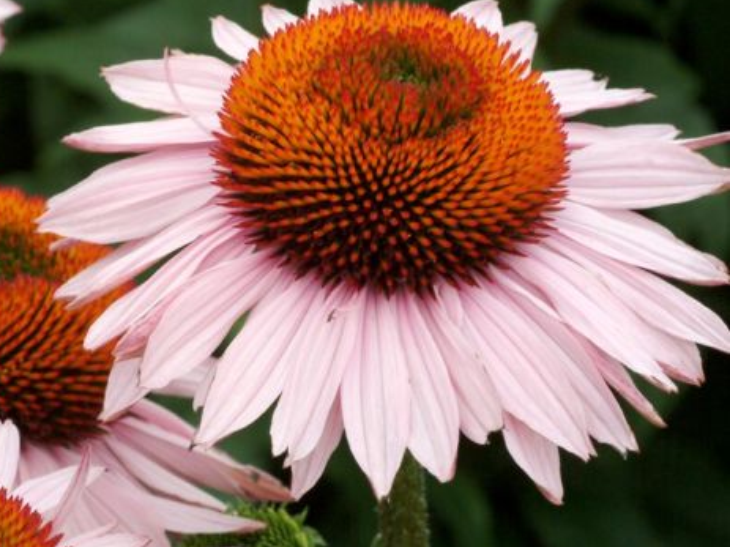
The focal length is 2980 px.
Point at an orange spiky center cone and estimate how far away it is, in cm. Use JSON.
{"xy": [388, 148], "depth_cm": 31.9}
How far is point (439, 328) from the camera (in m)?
0.310
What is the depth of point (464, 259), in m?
0.319
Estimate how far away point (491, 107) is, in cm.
32.3
